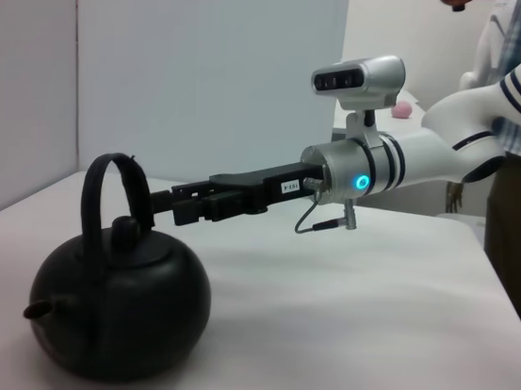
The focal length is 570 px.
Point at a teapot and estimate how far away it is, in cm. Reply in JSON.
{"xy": [118, 310], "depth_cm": 38.3}
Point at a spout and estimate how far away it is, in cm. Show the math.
Position in the image: (38, 312)
Endpoints: (33, 321), (43, 300)
Apparent span = √((43 − 33)² + (321 − 300)²) = 23 px
Actual span ≈ 1.3 cm
Depth = focal length × actual span / apparent span = 570 × 1.3 / 23 = 32.2 cm
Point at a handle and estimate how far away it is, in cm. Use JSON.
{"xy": [132, 175], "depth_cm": 45.5}
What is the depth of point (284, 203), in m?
0.841
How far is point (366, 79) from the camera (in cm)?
48.6
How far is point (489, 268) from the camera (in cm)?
66.3
